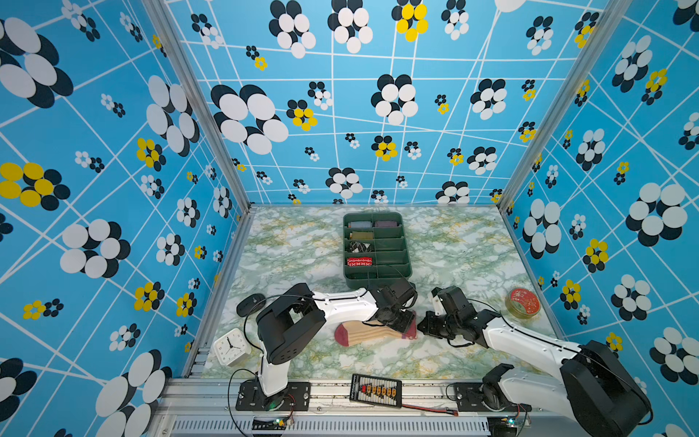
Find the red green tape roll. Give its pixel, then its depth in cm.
(525, 300), 89.5 cm
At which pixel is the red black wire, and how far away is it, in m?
(409, 406), 0.730 m
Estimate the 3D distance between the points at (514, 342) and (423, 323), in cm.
33.2
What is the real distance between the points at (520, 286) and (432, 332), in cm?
43.5
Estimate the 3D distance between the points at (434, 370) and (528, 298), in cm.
40.5
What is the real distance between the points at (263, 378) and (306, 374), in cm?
21.7
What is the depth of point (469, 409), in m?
0.73
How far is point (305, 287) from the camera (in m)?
0.52
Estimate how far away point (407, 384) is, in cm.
78.4
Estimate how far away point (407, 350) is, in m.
0.84
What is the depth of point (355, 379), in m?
0.77
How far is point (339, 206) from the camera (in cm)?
124.1
